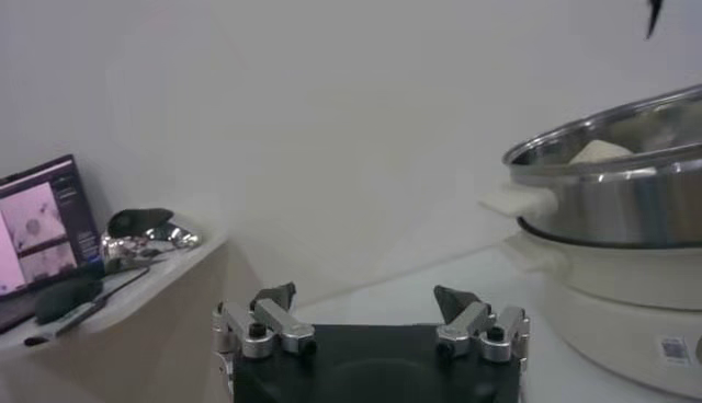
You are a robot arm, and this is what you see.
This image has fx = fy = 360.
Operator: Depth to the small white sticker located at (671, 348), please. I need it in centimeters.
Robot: 28.2 centimeters
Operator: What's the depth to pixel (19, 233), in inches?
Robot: 29.1 inches
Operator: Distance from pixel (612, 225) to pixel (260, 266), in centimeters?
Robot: 64.2 centimeters
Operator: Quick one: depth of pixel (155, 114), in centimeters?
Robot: 70.8 centimeters
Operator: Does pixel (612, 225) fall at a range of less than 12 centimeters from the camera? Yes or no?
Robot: no
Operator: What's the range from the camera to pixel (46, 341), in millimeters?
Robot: 391 millimeters
